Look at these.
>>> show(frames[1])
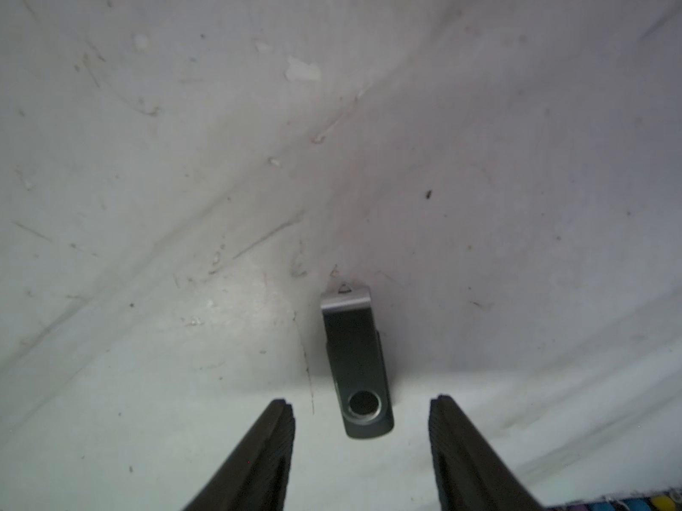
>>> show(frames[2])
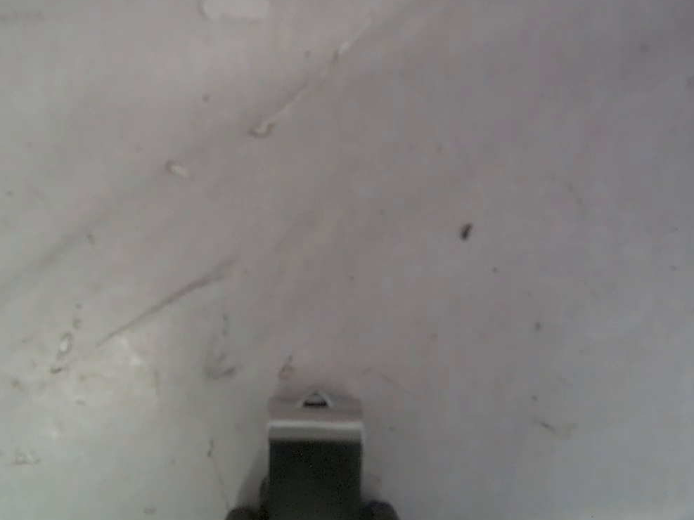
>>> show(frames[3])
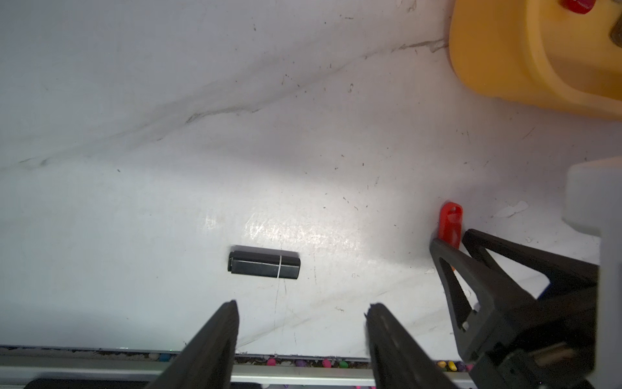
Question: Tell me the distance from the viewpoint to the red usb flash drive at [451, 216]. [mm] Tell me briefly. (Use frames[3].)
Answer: Close to 187 mm.

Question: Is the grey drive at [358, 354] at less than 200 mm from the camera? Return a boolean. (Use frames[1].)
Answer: true

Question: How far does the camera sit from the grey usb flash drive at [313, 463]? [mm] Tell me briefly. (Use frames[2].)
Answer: Roughly 82 mm.

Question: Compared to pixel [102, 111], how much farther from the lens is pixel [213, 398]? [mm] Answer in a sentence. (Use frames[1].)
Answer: Pixel [213, 398] is farther by 32 mm.

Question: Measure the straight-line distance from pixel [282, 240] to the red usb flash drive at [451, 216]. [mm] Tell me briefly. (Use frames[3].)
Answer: ~145 mm

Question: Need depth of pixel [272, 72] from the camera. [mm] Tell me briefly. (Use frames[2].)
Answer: 71 mm.

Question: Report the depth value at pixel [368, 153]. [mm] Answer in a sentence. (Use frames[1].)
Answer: The depth is 86 mm.

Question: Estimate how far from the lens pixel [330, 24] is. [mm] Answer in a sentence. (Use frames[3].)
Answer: I'd say 144 mm.

